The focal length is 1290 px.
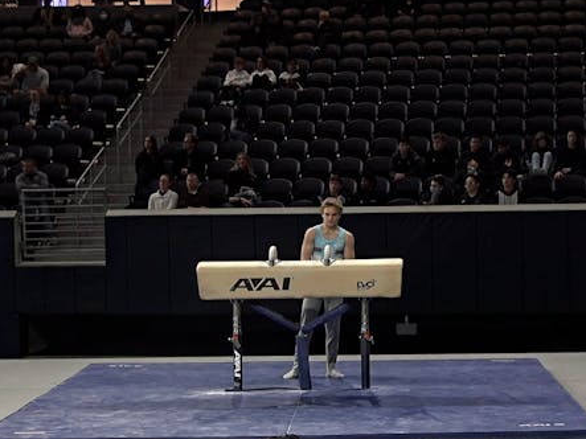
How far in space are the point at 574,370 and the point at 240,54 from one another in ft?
33.7

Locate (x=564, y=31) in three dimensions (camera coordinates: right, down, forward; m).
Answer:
(4.51, -3.14, 21.40)

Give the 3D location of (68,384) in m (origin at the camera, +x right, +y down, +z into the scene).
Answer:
(-2.04, 1.50, 11.82)

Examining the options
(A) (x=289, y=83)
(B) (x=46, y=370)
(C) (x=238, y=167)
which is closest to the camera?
(B) (x=46, y=370)

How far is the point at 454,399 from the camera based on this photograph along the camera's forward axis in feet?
34.4

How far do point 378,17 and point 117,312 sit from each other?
31.6ft

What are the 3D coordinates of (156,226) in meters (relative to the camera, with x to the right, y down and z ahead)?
(-1.55, 0.08, 14.81)

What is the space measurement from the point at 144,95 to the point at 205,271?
10.4m

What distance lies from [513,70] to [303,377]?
1008cm

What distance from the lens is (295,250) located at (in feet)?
48.2

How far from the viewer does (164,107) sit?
21.5 metres

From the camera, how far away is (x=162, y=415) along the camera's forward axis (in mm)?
9975

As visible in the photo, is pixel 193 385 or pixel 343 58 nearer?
pixel 193 385

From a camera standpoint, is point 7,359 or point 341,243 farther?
point 7,359

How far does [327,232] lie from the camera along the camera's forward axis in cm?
1154

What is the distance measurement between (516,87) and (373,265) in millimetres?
8975

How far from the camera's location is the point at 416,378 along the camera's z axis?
38.8ft

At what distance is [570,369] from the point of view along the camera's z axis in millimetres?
12975

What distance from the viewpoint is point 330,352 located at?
11830 millimetres

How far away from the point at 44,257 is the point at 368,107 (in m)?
5.65

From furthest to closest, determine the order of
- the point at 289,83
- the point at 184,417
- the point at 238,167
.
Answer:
the point at 289,83 → the point at 238,167 → the point at 184,417

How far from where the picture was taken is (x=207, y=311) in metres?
14.9

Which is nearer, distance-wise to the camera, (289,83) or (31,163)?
(31,163)
